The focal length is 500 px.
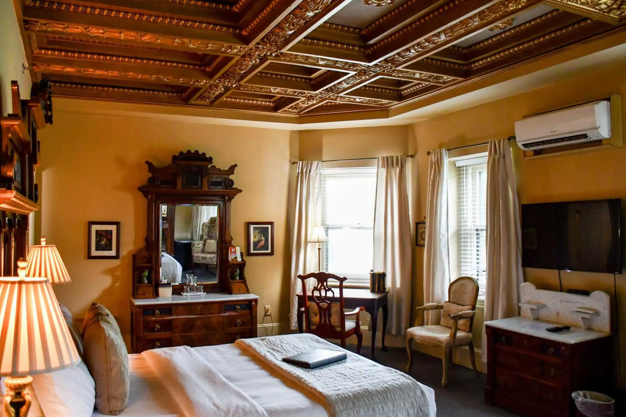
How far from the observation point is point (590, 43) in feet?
12.0

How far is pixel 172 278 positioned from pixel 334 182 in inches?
93.2

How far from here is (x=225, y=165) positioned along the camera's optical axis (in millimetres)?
6150

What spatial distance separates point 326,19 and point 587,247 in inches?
106

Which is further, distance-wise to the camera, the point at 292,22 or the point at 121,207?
the point at 121,207

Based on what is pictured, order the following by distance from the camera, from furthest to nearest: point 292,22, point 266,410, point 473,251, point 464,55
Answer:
point 473,251, point 464,55, point 292,22, point 266,410

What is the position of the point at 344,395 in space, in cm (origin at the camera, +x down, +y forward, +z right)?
(102, 269, 17)

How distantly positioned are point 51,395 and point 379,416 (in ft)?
5.33

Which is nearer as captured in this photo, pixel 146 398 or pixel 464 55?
pixel 146 398

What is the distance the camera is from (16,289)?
1.47 m

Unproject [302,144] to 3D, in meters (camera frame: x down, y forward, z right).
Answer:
(-0.84, 6.54, -0.14)

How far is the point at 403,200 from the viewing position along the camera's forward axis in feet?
19.8

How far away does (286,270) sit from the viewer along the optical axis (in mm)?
6439

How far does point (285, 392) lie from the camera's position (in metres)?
2.76

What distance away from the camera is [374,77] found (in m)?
4.64

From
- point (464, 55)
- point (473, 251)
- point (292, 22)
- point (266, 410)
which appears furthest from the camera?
point (473, 251)

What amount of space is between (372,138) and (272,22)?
3120 millimetres

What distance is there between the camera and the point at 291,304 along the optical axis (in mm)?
6218

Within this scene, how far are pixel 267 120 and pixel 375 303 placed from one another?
8.39 ft

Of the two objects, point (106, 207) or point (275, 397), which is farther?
point (106, 207)

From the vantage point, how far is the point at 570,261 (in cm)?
409

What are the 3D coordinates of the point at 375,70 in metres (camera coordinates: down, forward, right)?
(-1.24, 4.47, 0.57)

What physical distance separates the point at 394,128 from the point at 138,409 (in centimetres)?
465
